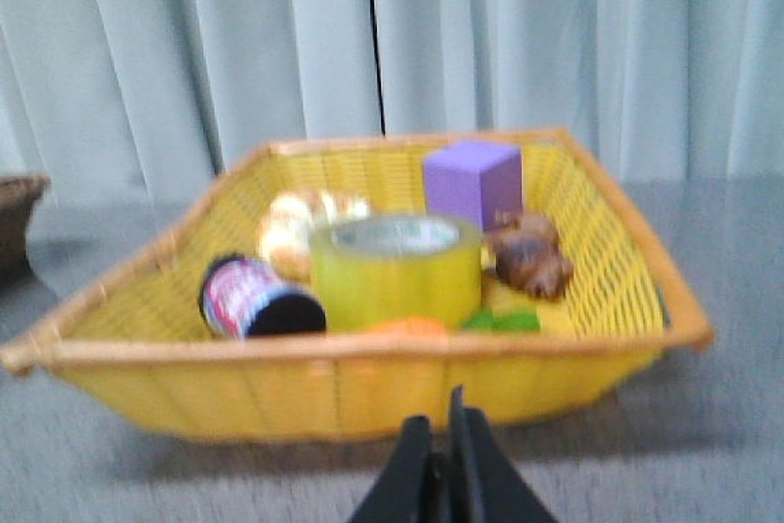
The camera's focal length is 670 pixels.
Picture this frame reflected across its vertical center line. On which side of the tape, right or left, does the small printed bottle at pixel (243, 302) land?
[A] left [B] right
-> B
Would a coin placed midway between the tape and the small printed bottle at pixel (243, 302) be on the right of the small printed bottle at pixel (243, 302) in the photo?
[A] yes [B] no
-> A
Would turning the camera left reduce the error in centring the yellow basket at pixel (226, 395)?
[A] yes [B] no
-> A
